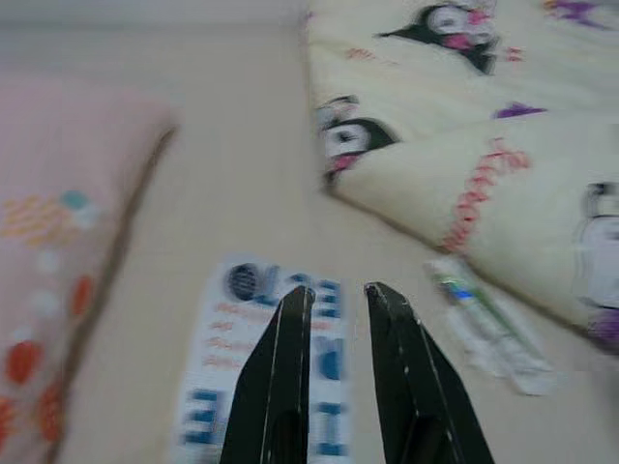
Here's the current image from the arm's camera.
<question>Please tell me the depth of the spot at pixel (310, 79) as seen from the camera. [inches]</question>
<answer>27.2 inches.</answer>
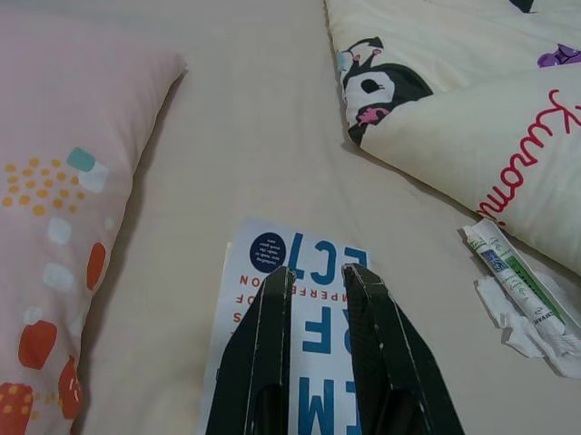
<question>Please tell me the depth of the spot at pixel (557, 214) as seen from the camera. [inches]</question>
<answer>13.9 inches.</answer>
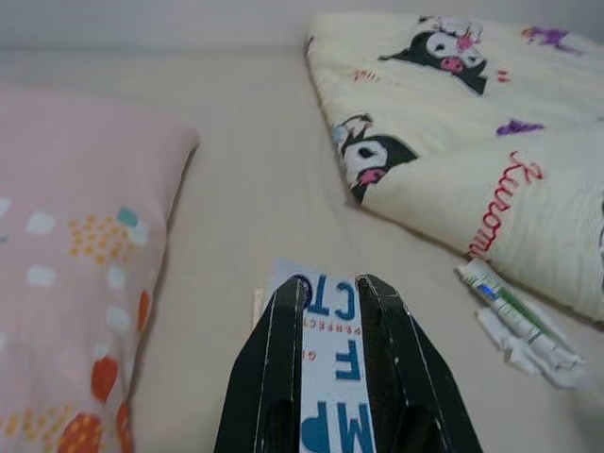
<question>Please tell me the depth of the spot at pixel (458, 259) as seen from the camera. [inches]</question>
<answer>19.6 inches.</answer>
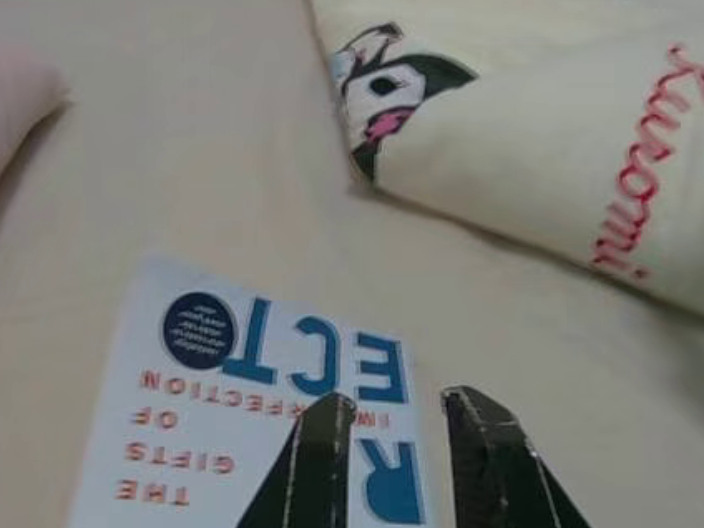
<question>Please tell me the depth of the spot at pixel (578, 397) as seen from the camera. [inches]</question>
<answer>13.6 inches.</answer>
